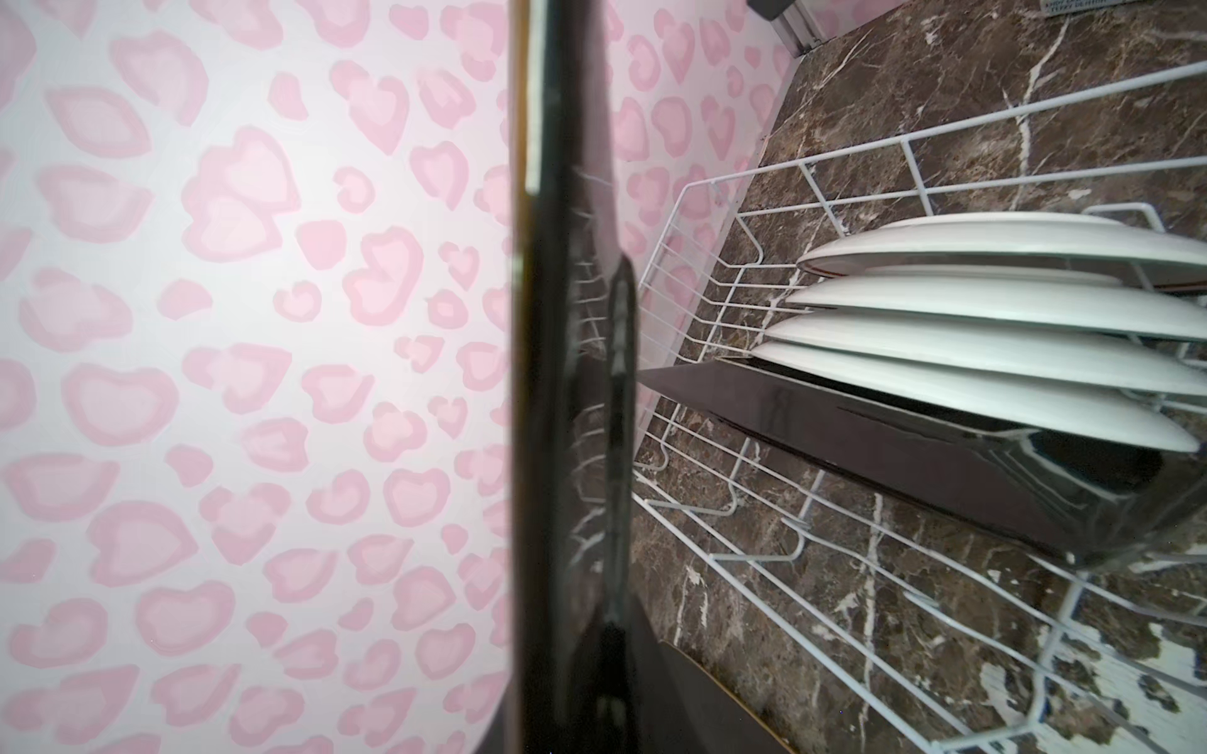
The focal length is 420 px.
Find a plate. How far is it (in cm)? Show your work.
Pixel: (974, 344)
Edges: (985, 370), (991, 321)
Apparent size = sqrt((991 - 985)**2 + (370 - 321)**2) = 49 px
True size ~ 2.1 cm
Depth = focal length * true size / apparent size = 420 * 2.1 / 49 = 18.0 cm
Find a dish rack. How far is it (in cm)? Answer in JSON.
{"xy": [681, 441], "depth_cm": 53.0}
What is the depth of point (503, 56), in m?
0.475
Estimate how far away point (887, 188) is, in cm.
43.5
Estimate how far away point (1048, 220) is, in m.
0.184
